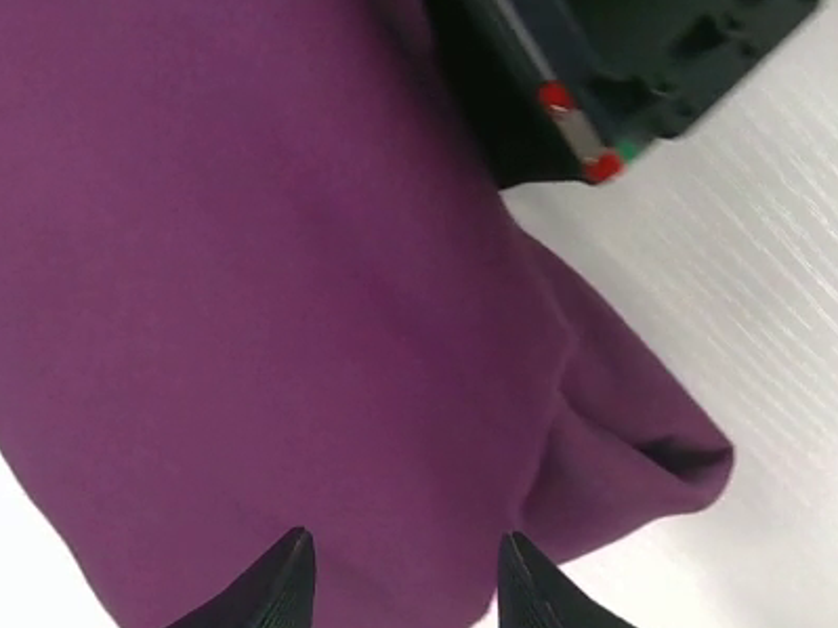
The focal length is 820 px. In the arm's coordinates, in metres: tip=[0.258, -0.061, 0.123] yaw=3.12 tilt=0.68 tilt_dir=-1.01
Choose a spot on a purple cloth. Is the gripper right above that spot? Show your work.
Purple cloth: at (166, 181)
Spot straight below the gripper: (537, 416)
Offset right in the picture ≈ -0.107 m
Offset up in the picture ≈ 0.062 m
Picture right, in the arm's axes = (cos(yaw), sin(yaw)) = (cos(3.12), sin(3.12)) = (-1.000, 0.022)
Picture up, in the arm's axes = (-sin(yaw), cos(yaw)) = (-0.022, -1.000)
Move = offset right × picture right + offset up × picture up = -0.107 × (-1.000, 0.022) + 0.062 × (-0.022, -1.000) = (0.106, -0.064) m
Goal = tip + move = (0.258, -0.061) + (0.106, -0.064) = (0.364, -0.125) m
Distance to move = √(0.106² + (-0.064)²) = 0.124 m
Lined up (within 0.02 m)? 0.124 ≥ 0.02, so no
